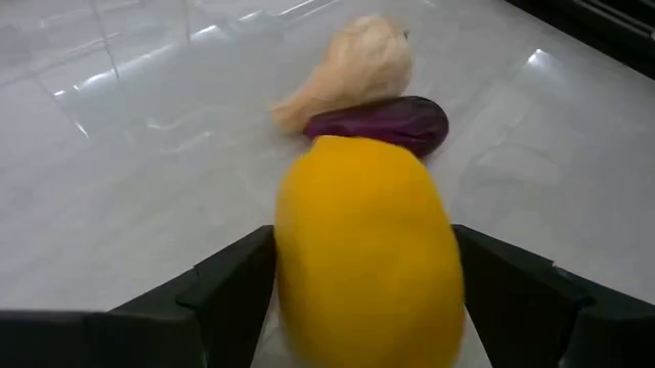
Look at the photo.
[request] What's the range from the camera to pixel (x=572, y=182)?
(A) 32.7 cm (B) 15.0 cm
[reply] (B)
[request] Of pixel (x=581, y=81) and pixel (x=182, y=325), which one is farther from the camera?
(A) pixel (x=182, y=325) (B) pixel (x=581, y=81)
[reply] (B)
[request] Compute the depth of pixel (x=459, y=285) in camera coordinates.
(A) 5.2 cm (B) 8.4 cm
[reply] (B)
